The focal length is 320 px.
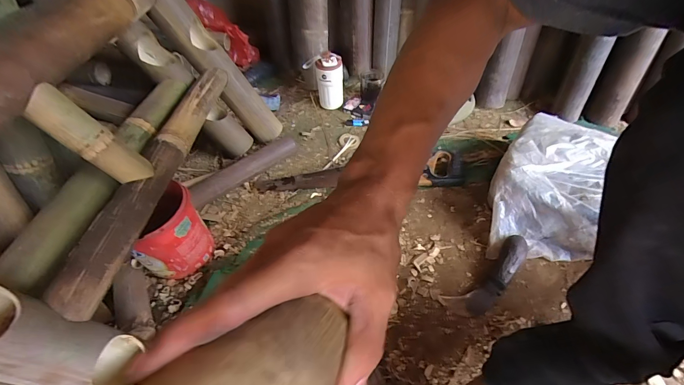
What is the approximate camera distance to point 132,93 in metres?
0.738

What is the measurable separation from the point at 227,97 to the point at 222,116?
2.57 inches

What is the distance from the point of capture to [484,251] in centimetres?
67.8

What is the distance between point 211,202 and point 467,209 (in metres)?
0.602

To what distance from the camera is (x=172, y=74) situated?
70.1 cm

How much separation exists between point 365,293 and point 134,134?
1.917 ft

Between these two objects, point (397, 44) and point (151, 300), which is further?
point (397, 44)

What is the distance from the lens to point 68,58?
0.445 meters

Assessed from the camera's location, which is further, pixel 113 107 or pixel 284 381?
pixel 113 107

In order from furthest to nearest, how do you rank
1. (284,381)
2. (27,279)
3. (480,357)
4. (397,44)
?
(397,44) > (480,357) > (27,279) > (284,381)

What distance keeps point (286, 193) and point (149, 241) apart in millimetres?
316

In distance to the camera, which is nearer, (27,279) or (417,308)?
(27,279)

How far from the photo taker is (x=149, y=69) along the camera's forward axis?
0.679 m

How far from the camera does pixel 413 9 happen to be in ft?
3.255

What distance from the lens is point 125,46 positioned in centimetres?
62.2

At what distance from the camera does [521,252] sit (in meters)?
0.634

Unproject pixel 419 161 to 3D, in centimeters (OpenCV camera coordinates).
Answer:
(5.4, -2.2, 22.7)

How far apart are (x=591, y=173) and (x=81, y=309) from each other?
2.924ft

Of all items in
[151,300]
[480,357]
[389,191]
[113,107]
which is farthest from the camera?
[113,107]

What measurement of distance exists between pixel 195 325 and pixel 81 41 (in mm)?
540

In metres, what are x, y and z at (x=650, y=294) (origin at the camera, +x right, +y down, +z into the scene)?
(0.239, 0.079, 0.252)

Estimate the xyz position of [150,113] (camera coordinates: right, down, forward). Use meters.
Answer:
(-0.374, -0.154, 0.629)

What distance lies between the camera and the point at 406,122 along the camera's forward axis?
23.5 cm
